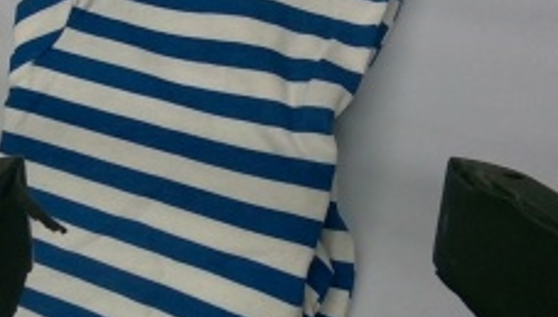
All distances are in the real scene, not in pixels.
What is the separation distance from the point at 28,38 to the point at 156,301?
113 mm

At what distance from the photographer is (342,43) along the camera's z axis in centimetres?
19.0

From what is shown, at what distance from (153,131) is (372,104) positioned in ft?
0.264

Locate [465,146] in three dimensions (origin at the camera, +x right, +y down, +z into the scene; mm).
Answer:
(61, -4, 193)

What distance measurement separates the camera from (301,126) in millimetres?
180

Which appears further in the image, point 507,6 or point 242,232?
point 507,6

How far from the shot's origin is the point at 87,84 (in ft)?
0.650

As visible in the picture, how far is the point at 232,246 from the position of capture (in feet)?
0.595

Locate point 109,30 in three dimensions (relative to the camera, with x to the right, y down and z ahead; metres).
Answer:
(-0.066, -0.050, 0.201)

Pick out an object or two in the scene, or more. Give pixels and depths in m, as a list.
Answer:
- cloth (207, 153): 0.192 m

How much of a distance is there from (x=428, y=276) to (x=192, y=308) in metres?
0.078

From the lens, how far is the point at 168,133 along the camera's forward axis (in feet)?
0.639

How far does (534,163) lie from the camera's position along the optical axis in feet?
0.619

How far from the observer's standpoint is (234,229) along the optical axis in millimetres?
183

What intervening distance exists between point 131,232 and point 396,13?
0.127 meters

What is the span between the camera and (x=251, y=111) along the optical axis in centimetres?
18.8
